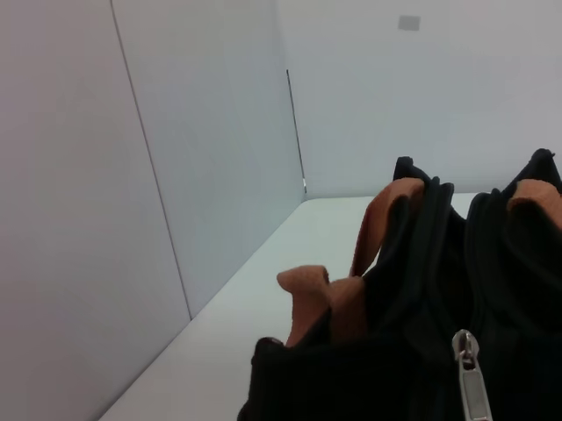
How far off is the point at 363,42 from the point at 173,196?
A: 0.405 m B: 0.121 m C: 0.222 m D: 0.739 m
A: 0.405 m

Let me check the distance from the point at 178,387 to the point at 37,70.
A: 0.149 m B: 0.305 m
B: 0.305 m

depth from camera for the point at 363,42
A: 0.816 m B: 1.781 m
A: 0.816 m

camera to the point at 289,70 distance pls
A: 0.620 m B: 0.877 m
B: 0.877 m

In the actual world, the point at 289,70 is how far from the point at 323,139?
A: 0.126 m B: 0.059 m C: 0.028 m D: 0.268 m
A: 0.126 m

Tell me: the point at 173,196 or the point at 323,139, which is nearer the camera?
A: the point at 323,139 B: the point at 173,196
B: the point at 173,196

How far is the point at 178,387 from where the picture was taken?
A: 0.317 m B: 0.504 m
B: 0.504 m

